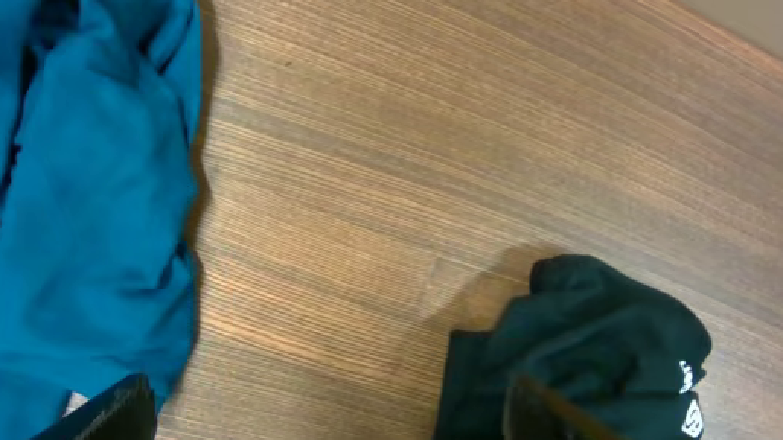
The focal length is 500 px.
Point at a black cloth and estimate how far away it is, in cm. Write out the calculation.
Position in the image: (599, 335)
Opposite edges: (444, 376), (702, 372)
Apparent size = sqrt((702 - 444)^2 + (376 - 372)^2) = 258 px
Actual size: about 17.7 cm
Depth = focal length * actual size / apparent size = 500 * 17.7 / 258 = 34.3 cm
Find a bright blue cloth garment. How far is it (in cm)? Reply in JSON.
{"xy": [23, 49], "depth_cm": 24.6}
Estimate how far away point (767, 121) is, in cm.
43.4
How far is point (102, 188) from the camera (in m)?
0.272
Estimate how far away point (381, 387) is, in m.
0.340
